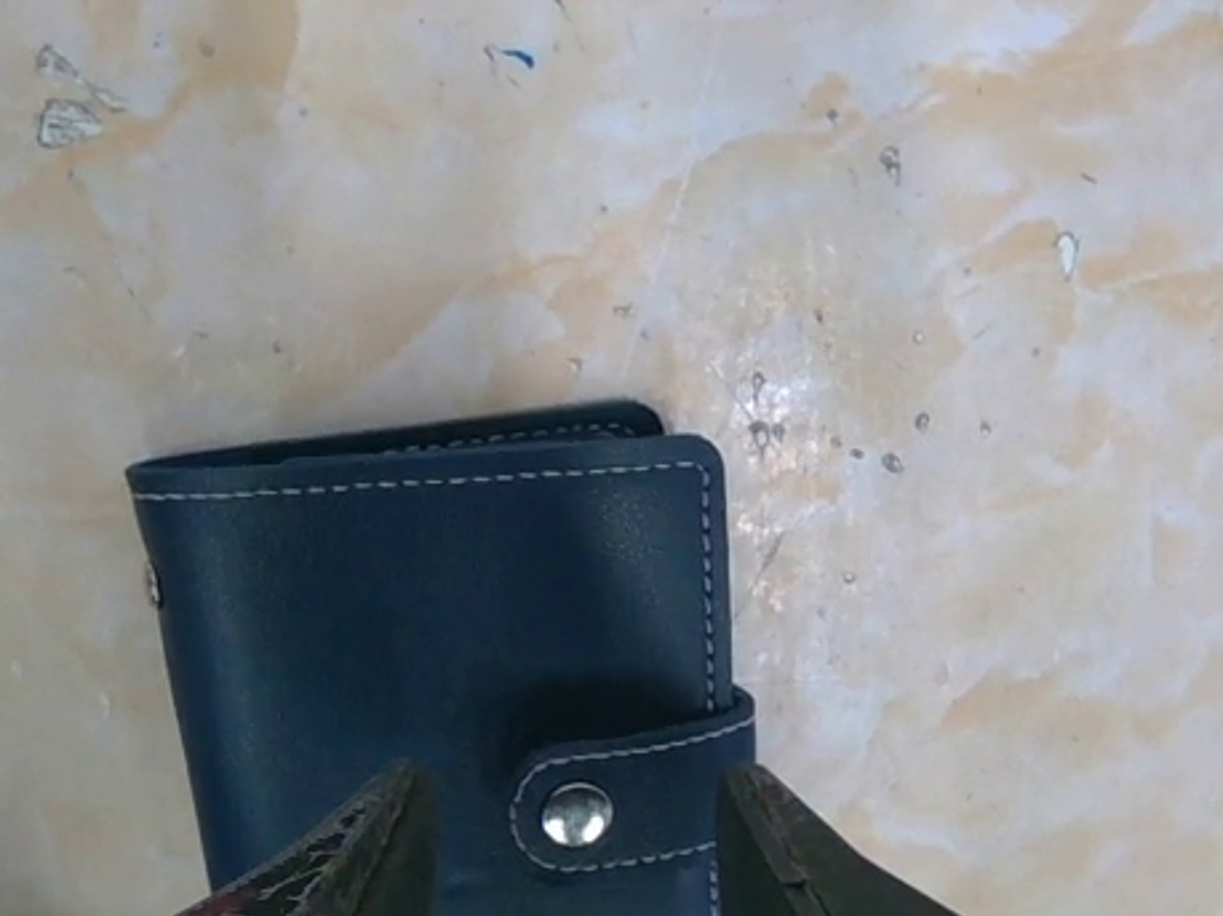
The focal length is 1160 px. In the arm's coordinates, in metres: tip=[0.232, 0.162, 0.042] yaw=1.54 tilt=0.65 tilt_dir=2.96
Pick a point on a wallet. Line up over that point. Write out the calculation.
Wallet: at (439, 588)
Spot straight below the gripper: (572, 758)
Offset right in the picture ≈ -0.018 m
Offset up in the picture ≈ 0.022 m
Picture right, in the arm's axes = (cos(yaw), sin(yaw)) = (cos(1.54), sin(1.54)) = (0.031, 1.000)
Picture up, in the arm's axes = (-sin(yaw), cos(yaw)) = (-1.000, 0.031)
Move = offset right · picture right + offset up · picture up = -0.018 · (0.031, 1.000) + 0.022 · (-1.000, 0.031) = (-0.023, -0.017) m
Target = tip + move = (0.232, 0.162) + (-0.023, -0.017) = (0.209, 0.145) m
Length of the move = √((-0.023)² + (-0.017)²) = 0.029 m
Lined up before moving (within 0.02 m)? 0.029 ≥ 0.02, so no
